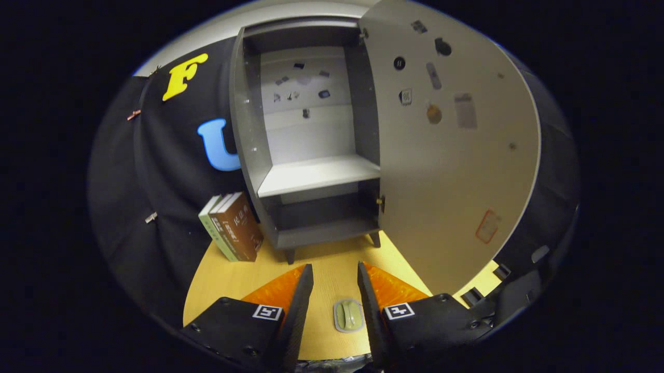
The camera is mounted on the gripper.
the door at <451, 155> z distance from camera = 194mm
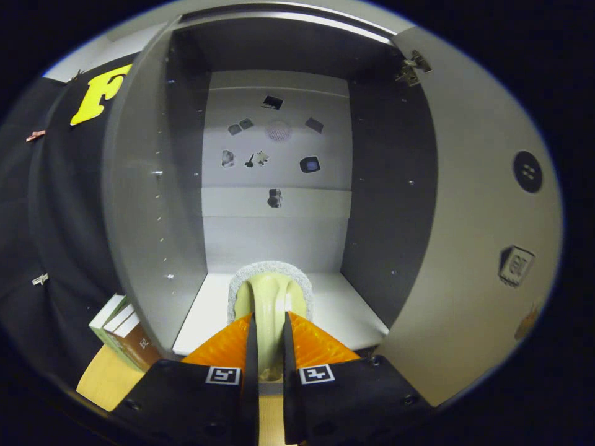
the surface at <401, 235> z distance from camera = 285mm
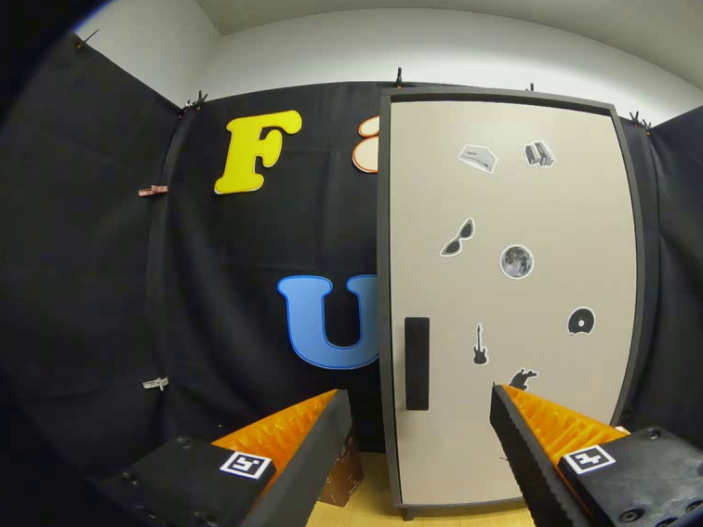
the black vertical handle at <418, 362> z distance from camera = 354mm
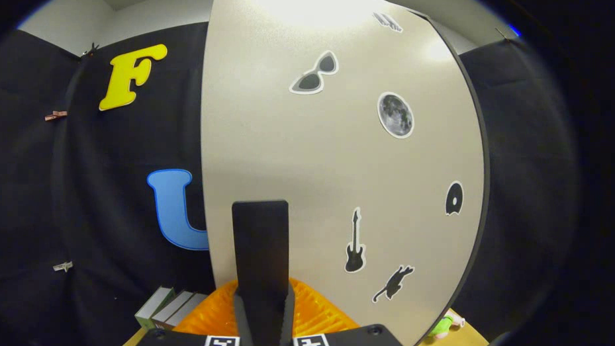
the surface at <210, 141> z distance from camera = 143mm
